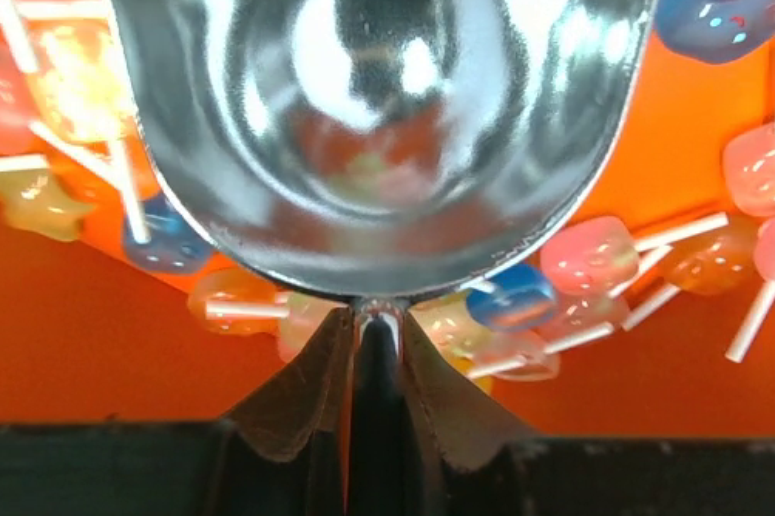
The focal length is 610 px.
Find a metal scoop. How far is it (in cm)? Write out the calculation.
Pixel: (383, 61)
Edge pixels: (131, 85), (632, 85)
Size in the image = 632 - 131 = 501 px
Real size ~ 6.9 cm
Distance from the camera = focal length * real size / size in the image = 610 * 6.9 / 501 = 8.4 cm
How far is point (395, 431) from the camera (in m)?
0.098
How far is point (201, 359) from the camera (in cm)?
14.6
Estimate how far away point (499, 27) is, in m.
0.083
